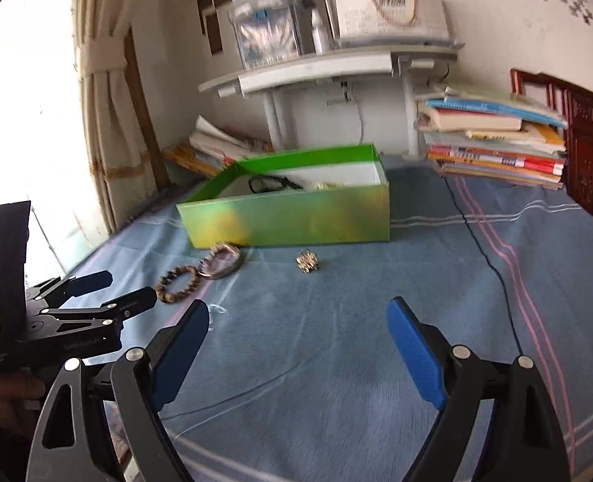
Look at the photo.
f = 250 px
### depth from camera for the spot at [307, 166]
462 mm.

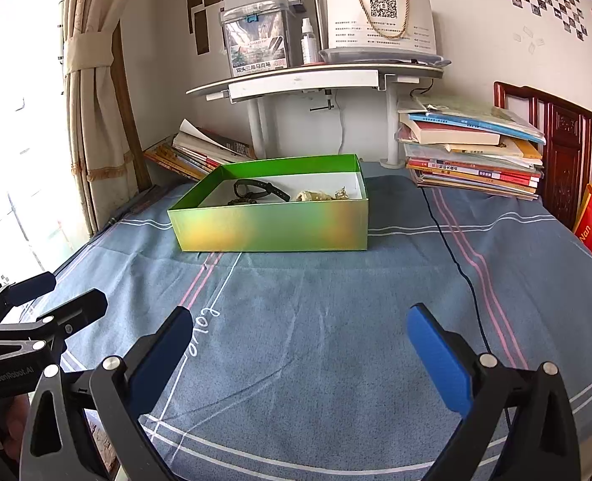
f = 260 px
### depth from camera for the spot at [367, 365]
196 mm.

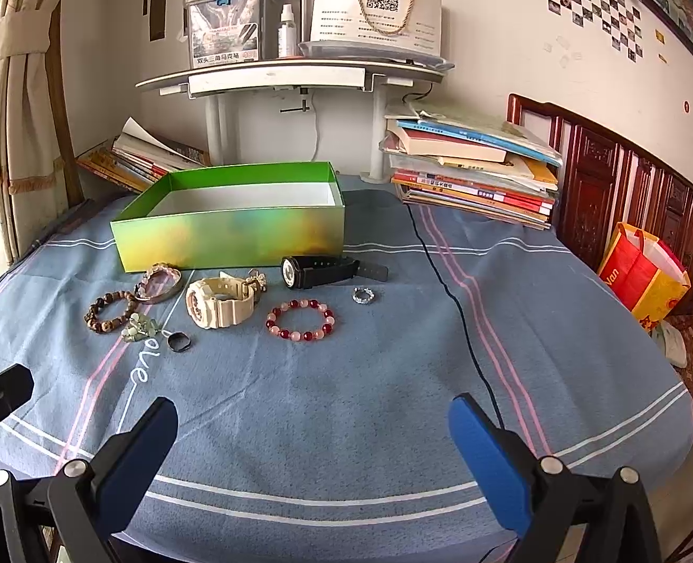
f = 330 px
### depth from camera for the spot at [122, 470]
58 mm.

